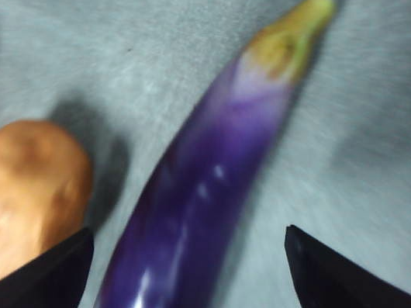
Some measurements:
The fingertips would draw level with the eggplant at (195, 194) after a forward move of 9 mm.
